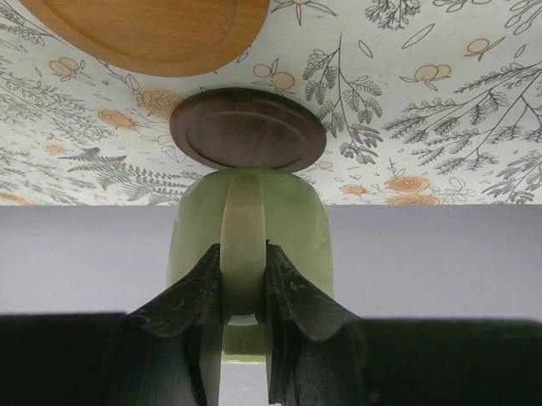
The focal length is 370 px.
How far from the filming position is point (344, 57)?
149 millimetres

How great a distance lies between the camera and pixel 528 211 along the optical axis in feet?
1.068

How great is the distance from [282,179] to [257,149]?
0.162ft

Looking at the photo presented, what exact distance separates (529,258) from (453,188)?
118mm

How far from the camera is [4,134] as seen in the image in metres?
0.242

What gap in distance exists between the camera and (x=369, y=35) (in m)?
0.137

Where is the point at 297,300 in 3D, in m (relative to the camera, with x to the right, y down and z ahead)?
(0.006, 0.023, 0.085)

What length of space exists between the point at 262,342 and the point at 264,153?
0.400 ft

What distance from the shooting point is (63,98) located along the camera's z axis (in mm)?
195

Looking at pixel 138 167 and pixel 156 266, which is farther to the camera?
pixel 156 266

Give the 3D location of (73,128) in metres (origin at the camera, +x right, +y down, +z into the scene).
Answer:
(-0.126, -0.047, 0.226)

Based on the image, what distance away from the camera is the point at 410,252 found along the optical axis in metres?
0.338

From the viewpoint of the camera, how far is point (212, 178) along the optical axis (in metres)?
0.172

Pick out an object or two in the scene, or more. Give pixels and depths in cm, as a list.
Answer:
- tan coaster (149, 30): 13.4 cm
- pale green cup (292, 228): 16.1 cm
- dark brown coaster (248, 129): 19.6 cm

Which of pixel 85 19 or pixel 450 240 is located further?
pixel 450 240

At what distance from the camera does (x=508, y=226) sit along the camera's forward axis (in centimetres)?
32.5

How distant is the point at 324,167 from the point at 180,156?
9.9 centimetres

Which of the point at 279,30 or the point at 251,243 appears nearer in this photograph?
the point at 251,243
